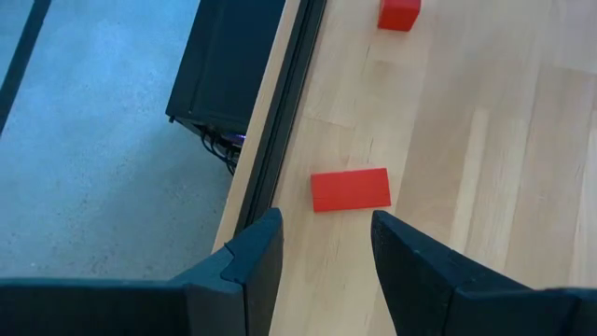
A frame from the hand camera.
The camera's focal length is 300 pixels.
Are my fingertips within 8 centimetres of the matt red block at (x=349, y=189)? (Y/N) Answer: N
